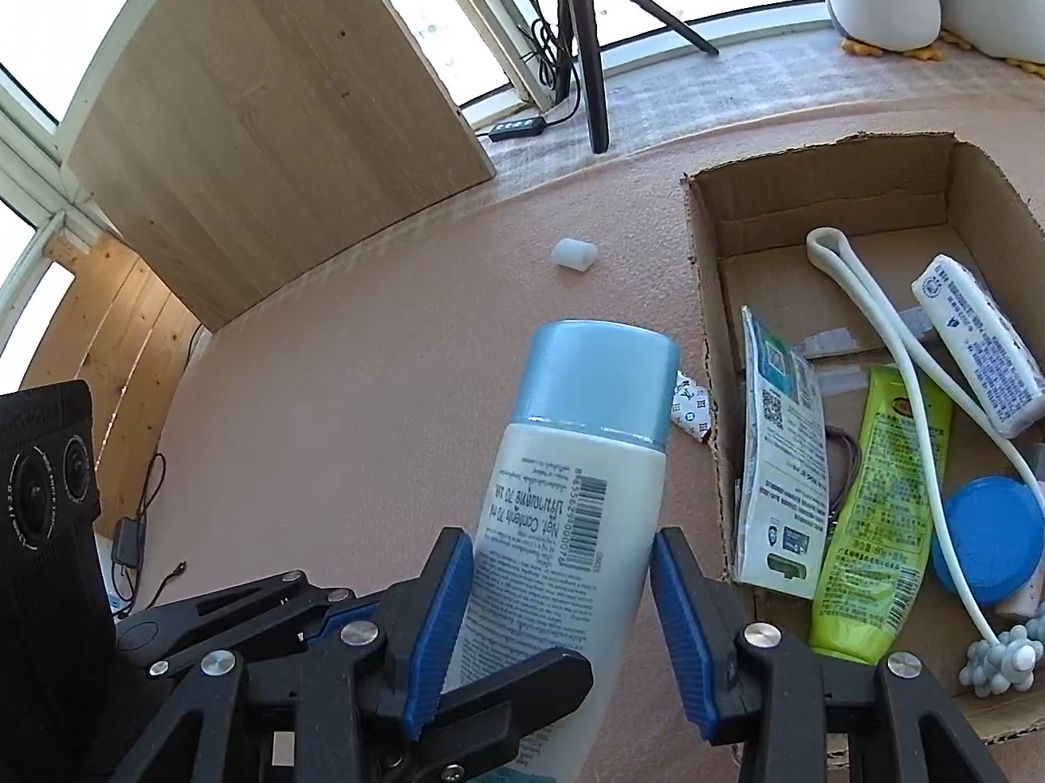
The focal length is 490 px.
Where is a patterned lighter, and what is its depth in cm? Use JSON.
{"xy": [690, 411], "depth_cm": 22.5}
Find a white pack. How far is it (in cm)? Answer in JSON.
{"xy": [980, 354], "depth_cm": 13.4}
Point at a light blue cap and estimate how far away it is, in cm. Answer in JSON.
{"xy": [596, 384], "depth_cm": 11.4}
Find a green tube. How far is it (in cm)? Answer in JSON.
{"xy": [875, 497], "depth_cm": 16.2}
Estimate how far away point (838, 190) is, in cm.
20.9
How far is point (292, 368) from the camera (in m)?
0.42
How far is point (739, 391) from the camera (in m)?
0.19
